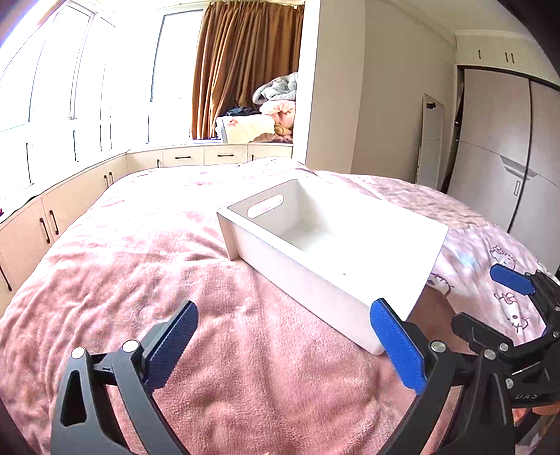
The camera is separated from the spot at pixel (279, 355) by 215 mm.
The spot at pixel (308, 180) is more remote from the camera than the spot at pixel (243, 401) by 223 mm.
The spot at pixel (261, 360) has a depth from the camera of 209 mm.
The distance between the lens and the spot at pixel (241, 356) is 211 mm.
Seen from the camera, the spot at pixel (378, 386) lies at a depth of 172 mm.
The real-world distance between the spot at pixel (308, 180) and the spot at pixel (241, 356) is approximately 315 mm.
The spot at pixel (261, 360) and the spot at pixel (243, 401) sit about 53 mm from each other.
